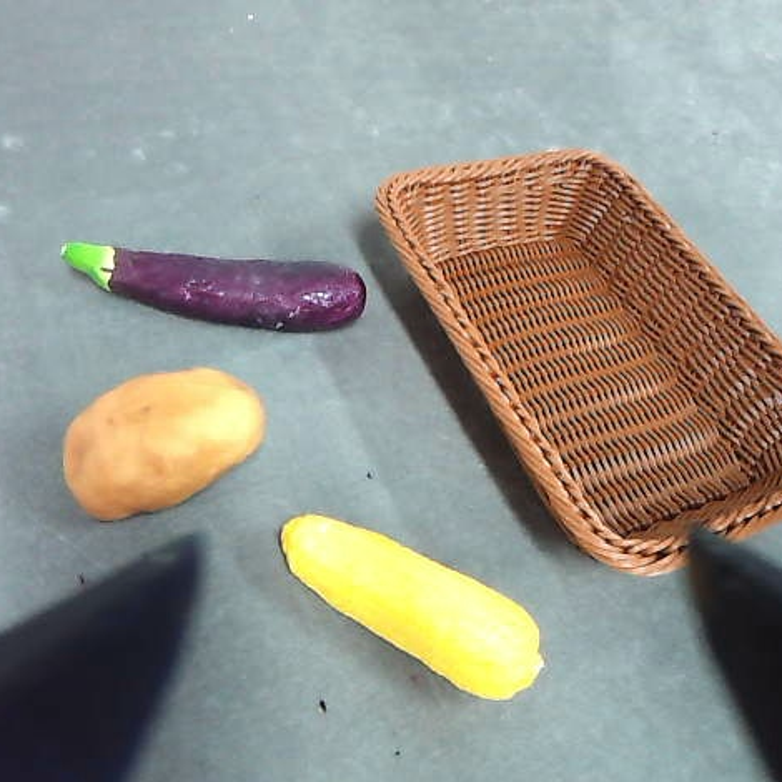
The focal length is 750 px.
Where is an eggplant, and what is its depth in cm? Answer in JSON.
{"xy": [230, 288], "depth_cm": 44.1}
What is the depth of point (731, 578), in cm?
11.4
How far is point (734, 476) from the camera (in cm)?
45.6
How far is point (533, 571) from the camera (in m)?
0.40
